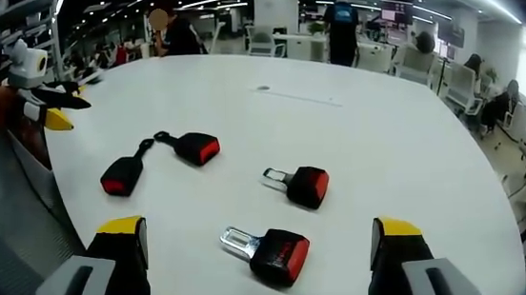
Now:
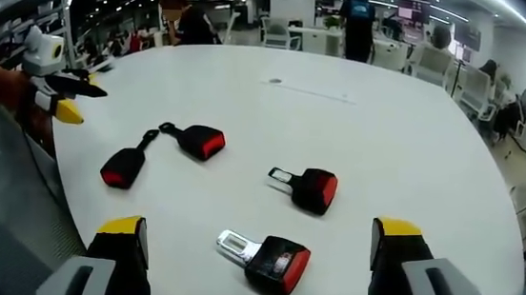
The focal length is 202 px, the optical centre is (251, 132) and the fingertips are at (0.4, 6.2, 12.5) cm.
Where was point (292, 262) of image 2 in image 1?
[293, 251]
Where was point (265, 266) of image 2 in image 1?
[269, 256]
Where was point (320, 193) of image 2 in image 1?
[313, 188]
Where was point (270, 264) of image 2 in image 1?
[273, 254]
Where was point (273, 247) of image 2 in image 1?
[274, 239]
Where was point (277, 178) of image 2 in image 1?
[272, 177]
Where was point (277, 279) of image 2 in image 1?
[281, 267]
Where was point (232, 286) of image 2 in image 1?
[236, 280]
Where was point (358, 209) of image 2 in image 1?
[350, 202]
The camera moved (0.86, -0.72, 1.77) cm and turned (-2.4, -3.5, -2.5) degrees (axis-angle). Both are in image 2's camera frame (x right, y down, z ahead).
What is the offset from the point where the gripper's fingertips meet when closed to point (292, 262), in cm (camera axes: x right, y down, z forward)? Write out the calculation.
In image 1: (293, 251)
Lens distortion: too large to triangulate
Estimated depth ≈ 14.7 cm
Right of the camera ≈ 3.5 cm
Down from the camera ≈ 11.3 cm
Offset = (right, down, depth) - fingertips = (3.5, 11.3, 14.7) - (0.4, 6.2, 12.5) = (3.1, 5.1, 2.2) cm
Between the fingers? no
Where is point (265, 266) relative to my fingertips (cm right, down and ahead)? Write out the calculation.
In image 1: (269, 256)
Lens distortion: too large to triangulate
Estimated depth ≈ 14.6 cm
Right of the camera ≈ 1.2 cm
Down from the camera ≈ 11.6 cm
Offset = (right, down, depth) - fingertips = (1.2, 11.6, 14.6) - (0.4, 6.2, 12.5) = (0.8, 5.4, 2.1) cm
Between the fingers? no
